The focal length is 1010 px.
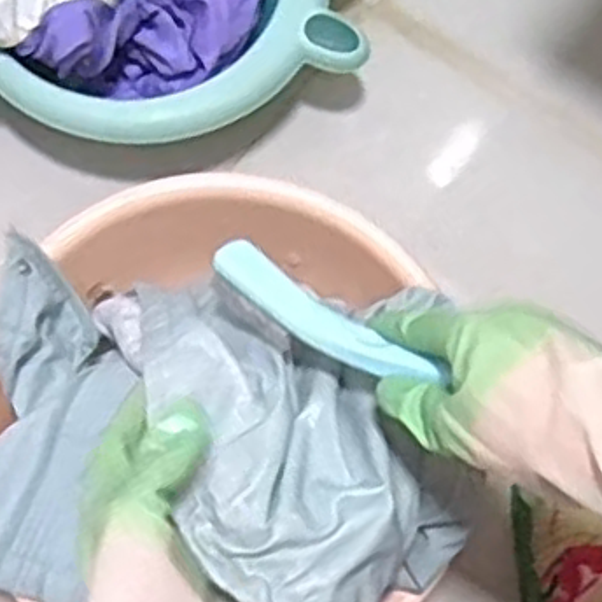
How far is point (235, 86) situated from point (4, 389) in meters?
0.29

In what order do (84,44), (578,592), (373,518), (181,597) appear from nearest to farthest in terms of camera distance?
(181,597) → (373,518) → (578,592) → (84,44)

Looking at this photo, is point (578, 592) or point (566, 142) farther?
point (566, 142)

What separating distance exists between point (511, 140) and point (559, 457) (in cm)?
49.1

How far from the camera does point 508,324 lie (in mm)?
475

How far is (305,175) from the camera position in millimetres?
884

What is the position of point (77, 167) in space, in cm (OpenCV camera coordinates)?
(-19.3, -11.6, 86.0)

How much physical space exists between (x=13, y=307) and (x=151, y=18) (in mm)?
276

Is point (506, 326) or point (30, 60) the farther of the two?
point (30, 60)

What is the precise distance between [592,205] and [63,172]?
0.45 metres

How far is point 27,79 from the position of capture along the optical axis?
76.2 cm

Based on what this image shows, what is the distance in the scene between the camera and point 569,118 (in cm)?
86.9

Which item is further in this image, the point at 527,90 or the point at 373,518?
the point at 527,90

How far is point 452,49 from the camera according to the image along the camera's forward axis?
896 millimetres

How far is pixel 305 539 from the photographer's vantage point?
1.730 ft

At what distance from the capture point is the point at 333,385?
1.923ft

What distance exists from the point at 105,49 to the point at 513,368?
469 millimetres

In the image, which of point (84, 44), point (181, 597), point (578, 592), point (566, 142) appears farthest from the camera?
point (566, 142)

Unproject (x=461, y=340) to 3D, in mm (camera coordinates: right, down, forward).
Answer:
(75, 18, 482)

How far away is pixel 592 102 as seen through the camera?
0.87 m

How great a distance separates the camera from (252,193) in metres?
0.71

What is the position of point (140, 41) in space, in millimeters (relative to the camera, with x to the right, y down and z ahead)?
(-131, -213, 812)

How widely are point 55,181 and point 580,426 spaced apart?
21.58 inches
